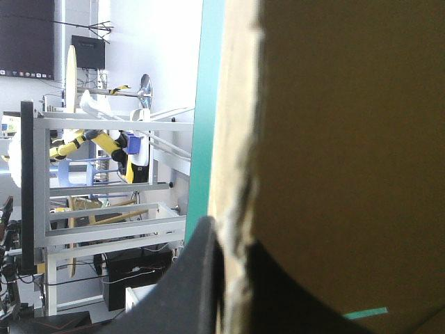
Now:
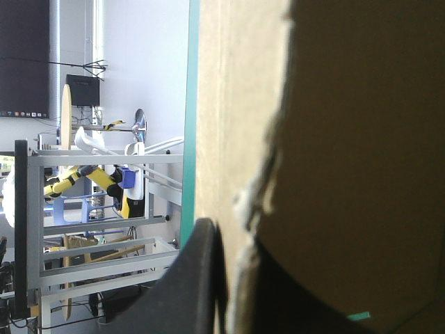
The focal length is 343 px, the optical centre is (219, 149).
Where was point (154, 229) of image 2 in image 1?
[158, 195]
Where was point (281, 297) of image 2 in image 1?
on the gripper
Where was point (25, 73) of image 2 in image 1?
[29, 32]
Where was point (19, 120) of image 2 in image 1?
[24, 80]
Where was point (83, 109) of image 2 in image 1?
[88, 72]
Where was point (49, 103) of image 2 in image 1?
[54, 64]
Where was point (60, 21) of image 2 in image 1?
out of view
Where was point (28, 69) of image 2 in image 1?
[33, 28]
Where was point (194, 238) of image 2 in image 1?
on the gripper
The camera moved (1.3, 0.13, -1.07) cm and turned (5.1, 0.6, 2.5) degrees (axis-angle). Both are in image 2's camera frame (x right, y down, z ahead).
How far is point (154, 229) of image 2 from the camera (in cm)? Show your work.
In image 1: (158, 195)
Lens distortion: small
With the camera's turn undone = (158, 195) rotated by (-5.1, -0.6, -2.5) degrees = (156, 229)
Shift in x = 156 - 154 = 2 px, too small to triangulate
Depth by eye ≈ 280.1 cm
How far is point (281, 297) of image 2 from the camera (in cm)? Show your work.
In image 1: it moves with the camera, so can't triangulate
Depth by eye ≈ 7.0 cm
